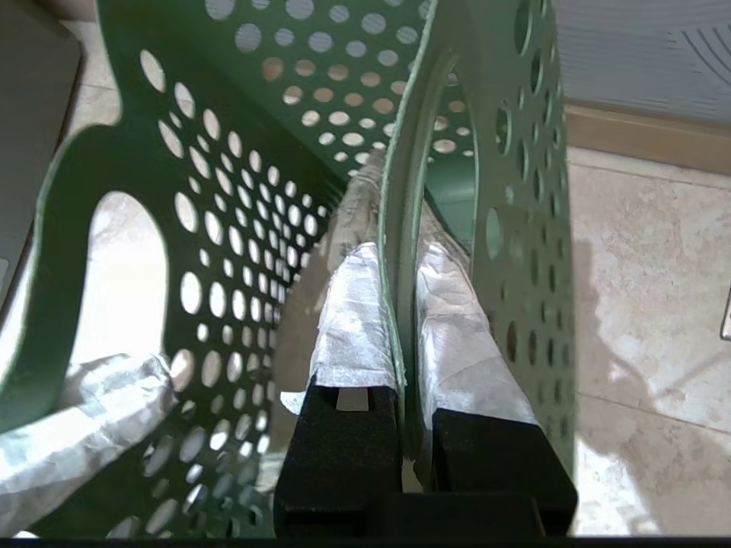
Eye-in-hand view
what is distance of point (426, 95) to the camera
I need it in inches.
5 inches
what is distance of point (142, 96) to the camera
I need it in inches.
8 inches
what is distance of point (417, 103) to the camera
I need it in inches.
4 inches
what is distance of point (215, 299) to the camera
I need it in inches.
10 inches
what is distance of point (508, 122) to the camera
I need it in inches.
7 inches
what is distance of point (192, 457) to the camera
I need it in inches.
9 inches
